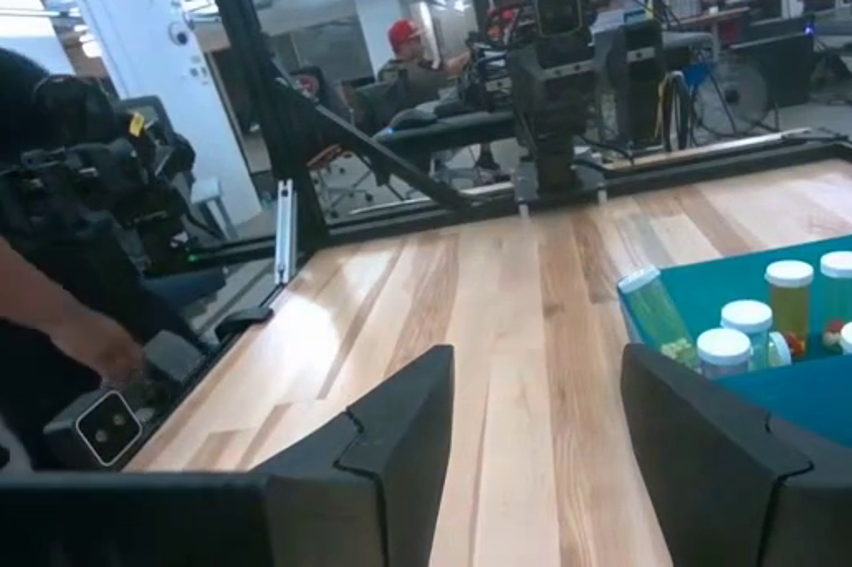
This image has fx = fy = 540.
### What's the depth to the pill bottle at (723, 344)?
Close to 27.8cm.

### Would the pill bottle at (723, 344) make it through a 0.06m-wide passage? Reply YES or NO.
YES

